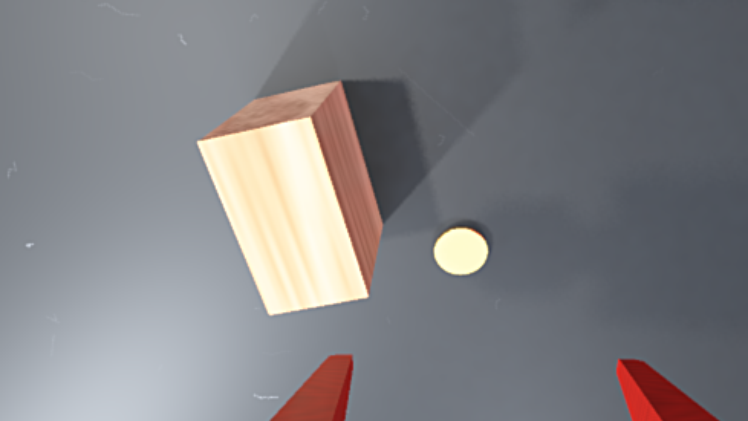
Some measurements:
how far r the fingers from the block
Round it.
6 centimetres

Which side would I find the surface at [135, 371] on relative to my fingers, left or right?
left

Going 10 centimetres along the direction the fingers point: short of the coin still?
no

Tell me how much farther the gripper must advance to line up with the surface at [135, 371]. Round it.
6 centimetres

